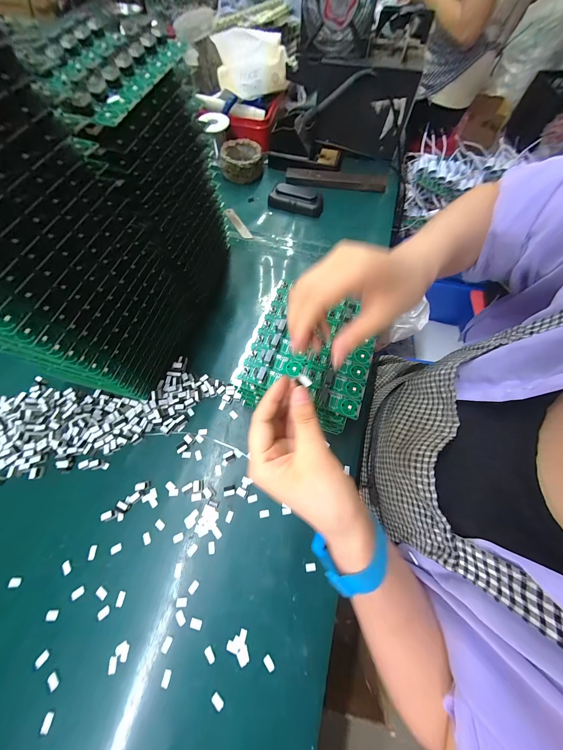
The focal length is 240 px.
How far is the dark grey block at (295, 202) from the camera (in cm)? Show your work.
Edges: (269, 194), (323, 206)
Physical size ≈ 11.4 cm
Apparent size = √((323 - 269)² + (206 - 194)²) = 55 px
Distance = focal length · physical size / apparent size = 240 · 11.4 / 55 = 49.7 cm
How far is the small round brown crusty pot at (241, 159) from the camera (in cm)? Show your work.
Edges: (241, 138), (241, 185)
Physical size ≈ 10.0 cm
Apparent size = 185 - 138 = 47 px
Distance = focal length · physical size / apparent size = 240 · 10.0 / 47 = 51.1 cm
